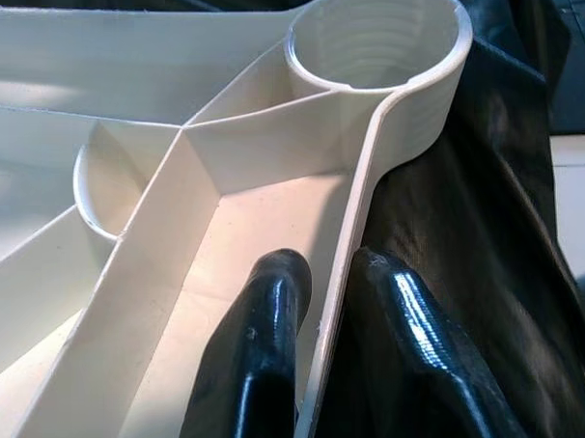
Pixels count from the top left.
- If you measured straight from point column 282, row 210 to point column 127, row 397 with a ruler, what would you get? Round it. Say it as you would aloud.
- Seven centimetres.
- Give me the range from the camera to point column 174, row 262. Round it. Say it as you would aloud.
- Thirteen centimetres.
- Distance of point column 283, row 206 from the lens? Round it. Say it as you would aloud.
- Fourteen centimetres.
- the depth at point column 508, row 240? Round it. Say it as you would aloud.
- Eleven centimetres.
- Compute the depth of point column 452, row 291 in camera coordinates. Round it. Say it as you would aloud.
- Eleven centimetres.
